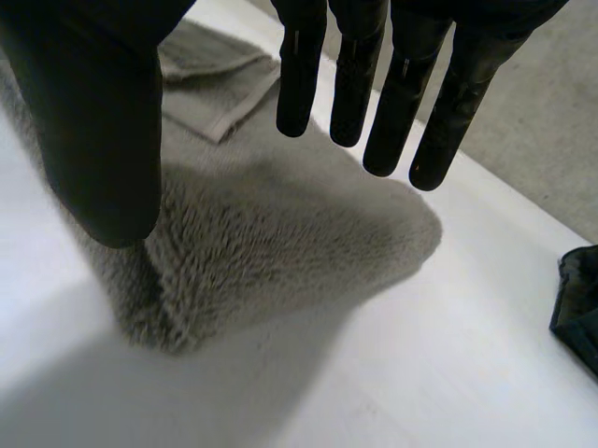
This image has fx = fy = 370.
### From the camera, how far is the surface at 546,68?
519mm from the camera.

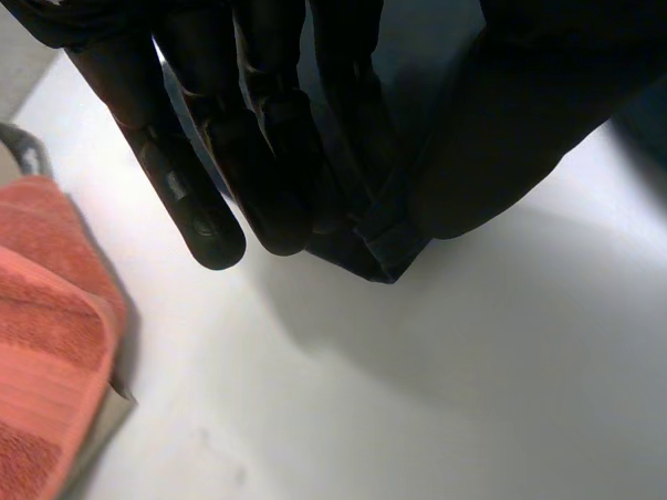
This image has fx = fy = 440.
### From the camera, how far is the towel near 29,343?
203mm from the camera.

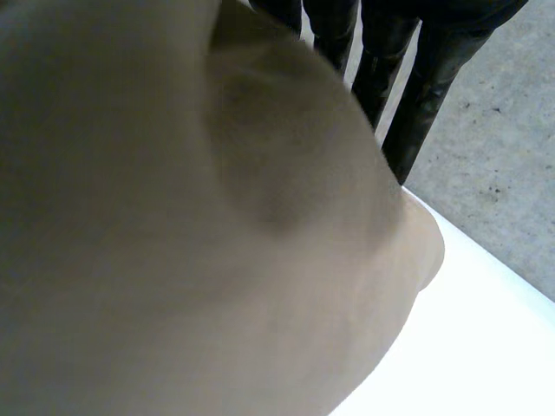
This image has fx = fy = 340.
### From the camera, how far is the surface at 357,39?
586mm from the camera.

